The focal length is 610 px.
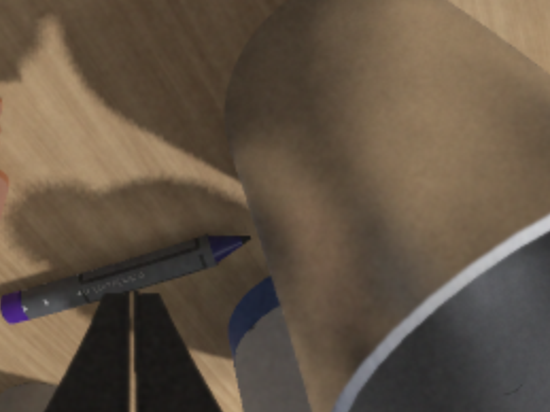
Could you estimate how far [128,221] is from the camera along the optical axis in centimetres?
18.7

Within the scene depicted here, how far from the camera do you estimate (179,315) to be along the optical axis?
0.717 ft

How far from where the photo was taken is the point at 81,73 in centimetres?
15.3

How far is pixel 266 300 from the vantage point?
8.25 inches

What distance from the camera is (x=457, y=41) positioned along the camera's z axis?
0.387ft

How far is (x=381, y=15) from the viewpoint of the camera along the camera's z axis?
13.1 cm

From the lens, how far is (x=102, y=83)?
0.16m

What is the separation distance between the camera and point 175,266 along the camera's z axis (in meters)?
0.19
